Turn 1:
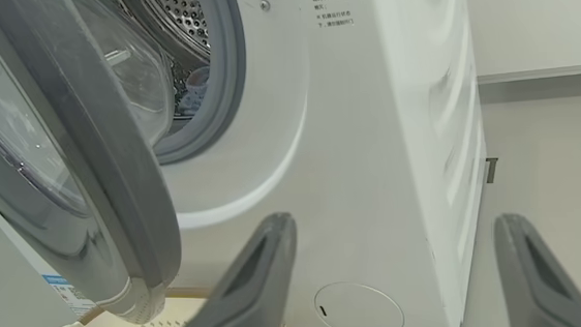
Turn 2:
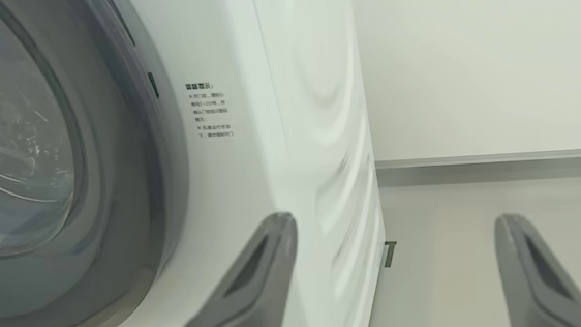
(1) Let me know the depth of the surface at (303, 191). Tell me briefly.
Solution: Its depth is about 496 millimetres.
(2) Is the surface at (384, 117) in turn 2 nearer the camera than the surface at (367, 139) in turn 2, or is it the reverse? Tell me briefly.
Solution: Looks like the surface at (367, 139) in turn 2.
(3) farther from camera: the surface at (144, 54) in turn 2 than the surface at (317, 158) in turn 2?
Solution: No.
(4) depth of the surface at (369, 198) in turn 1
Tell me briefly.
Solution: Around 483 millimetres.
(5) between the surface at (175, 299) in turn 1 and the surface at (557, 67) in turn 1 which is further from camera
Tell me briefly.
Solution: The surface at (557, 67) in turn 1, I'd say.
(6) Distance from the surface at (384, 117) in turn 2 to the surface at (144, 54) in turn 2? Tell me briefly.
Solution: Looks like 729 millimetres.
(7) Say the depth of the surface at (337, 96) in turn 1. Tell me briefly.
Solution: Its depth is about 437 millimetres.
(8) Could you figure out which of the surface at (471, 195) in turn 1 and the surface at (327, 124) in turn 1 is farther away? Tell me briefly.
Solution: The surface at (471, 195) in turn 1, by depth.
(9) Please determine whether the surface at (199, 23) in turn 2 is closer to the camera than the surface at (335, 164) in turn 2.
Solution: Yes.
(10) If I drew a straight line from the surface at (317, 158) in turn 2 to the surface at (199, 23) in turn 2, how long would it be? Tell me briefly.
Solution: Just about 212 millimetres.
